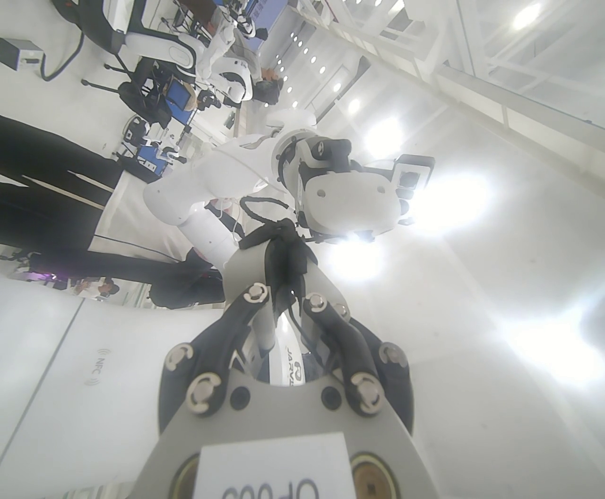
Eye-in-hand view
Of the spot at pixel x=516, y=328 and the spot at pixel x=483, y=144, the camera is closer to the spot at pixel x=516, y=328.
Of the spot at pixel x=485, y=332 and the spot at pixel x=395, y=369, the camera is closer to the spot at pixel x=395, y=369.
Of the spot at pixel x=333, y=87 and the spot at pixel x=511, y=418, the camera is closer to the spot at pixel x=511, y=418.
